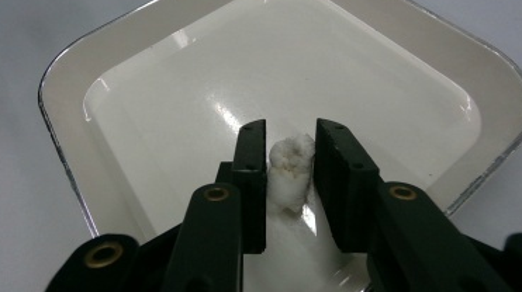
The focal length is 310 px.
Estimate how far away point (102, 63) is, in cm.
14.6
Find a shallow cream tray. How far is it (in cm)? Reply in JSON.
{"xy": [283, 42], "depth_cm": 14.9}
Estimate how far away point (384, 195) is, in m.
0.07
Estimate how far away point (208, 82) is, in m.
0.14
